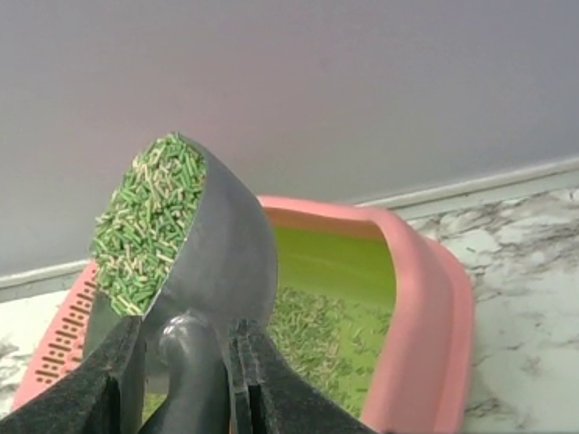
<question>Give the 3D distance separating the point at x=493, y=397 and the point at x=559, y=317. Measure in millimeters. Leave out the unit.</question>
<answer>81</answer>
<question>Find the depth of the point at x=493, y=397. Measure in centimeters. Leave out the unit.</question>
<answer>46.9</answer>
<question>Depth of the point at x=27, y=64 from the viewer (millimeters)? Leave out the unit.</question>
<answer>507</answer>
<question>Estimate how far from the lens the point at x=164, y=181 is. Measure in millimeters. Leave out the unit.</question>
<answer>197</answer>
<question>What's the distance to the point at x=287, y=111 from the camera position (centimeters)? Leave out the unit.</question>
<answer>54.8</answer>
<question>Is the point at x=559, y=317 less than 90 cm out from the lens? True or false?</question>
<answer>true</answer>
